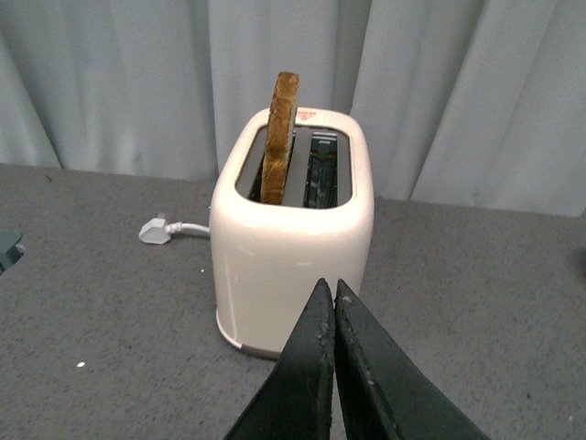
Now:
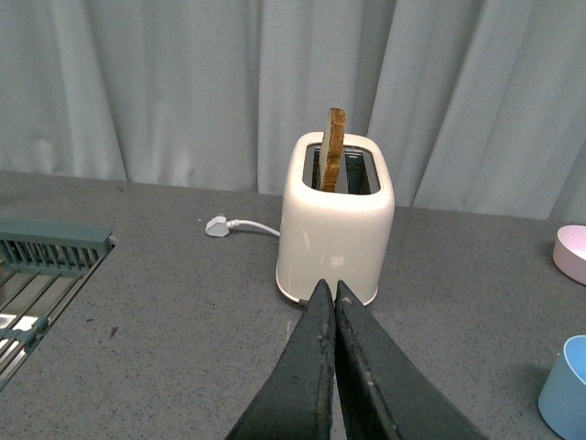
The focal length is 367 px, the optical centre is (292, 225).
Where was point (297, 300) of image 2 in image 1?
[239, 345]
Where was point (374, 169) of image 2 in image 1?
[348, 163]
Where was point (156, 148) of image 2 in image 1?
[91, 128]
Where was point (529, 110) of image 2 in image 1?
[570, 76]
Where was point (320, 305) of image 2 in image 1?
on the gripper
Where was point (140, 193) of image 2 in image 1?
[73, 184]
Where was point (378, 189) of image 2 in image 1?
[349, 197]
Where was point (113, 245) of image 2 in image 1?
[20, 256]
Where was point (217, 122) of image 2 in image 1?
[161, 94]
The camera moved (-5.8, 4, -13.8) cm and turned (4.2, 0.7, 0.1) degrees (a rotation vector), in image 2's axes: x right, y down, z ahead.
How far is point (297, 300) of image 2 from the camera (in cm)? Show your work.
Match in image 1: (239, 345)
Lens distortion: small
Corrected for the turn = (239, 345) rotated by (-4.2, -0.7, -0.1) degrees = (233, 376)
Parallax in y = 376 - 300 = 76 px
Pixels from centre = 376 - 225 = 151 px
Depth = (focal length × move down - pixels from centre × move ahead) / parallax = (367 × 4 - 151 × (-13.8)) / 76 = (1468 - (-2083.8)) / 76 = 3551.8 / 76 = 46.7 cm
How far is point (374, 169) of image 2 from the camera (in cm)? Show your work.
Match in image 1: (348, 163)
Lens distortion: small
Corrected for the turn = (348, 163) rotated by (-4.2, -0.7, -0.1) degrees = (343, 190)
Parallax in x = 343 - 374 = -31 px
Pixels from centre = 343 - 292 = 51 px
Depth = (focal length × move right - pixels from centre × move ahead) / parallax = (367 × (-5.8) - 51 × (-13.8)) / (-31) = (-2128.6 - (-703.8)) / (-31) = -1424.8 / (-31) = 46.0 cm
